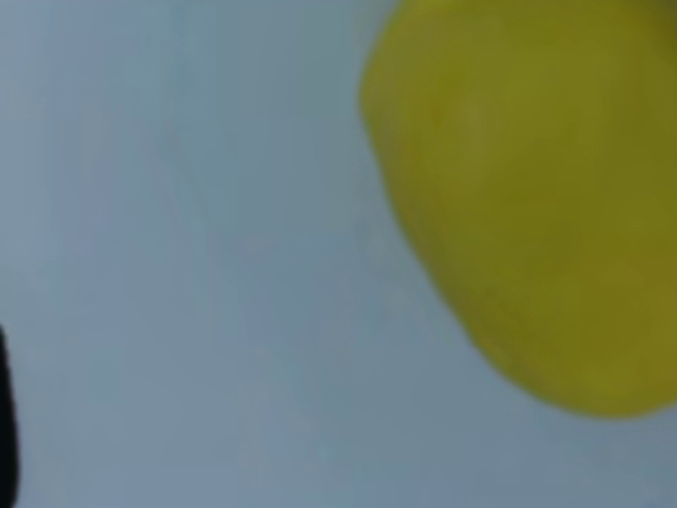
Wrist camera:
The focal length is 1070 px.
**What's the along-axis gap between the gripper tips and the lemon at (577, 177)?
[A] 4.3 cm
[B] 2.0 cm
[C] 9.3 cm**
A

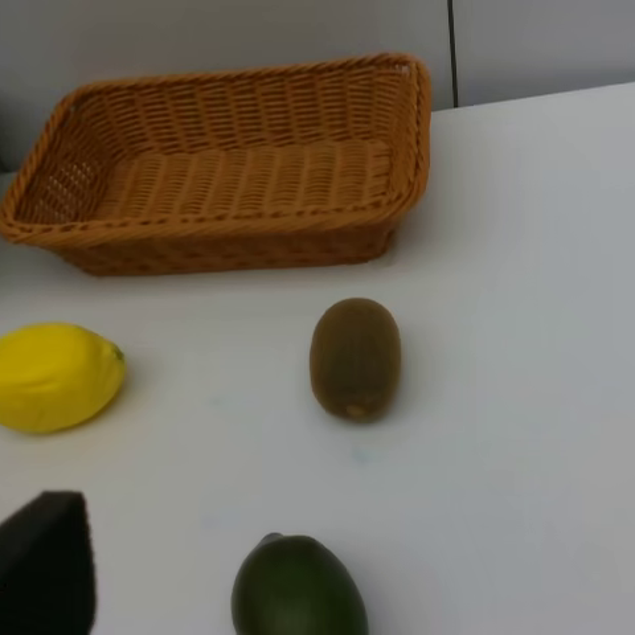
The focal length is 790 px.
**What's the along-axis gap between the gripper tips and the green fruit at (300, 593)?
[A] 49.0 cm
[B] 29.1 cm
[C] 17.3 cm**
C

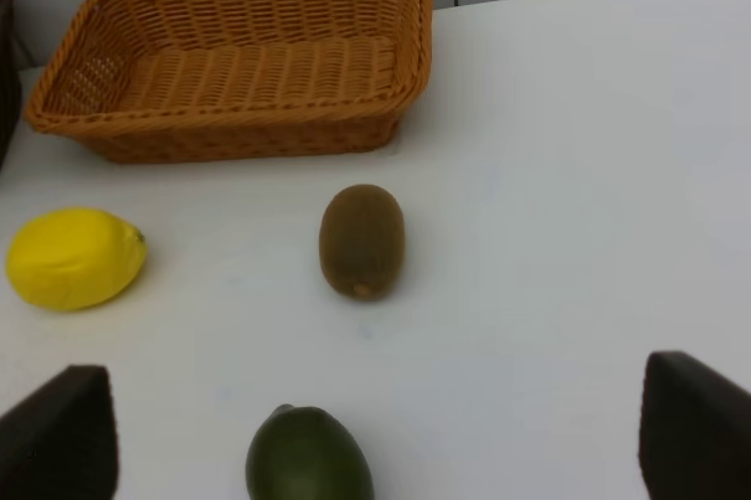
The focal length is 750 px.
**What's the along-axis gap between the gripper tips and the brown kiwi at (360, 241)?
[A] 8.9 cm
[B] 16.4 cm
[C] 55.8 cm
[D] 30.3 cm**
D

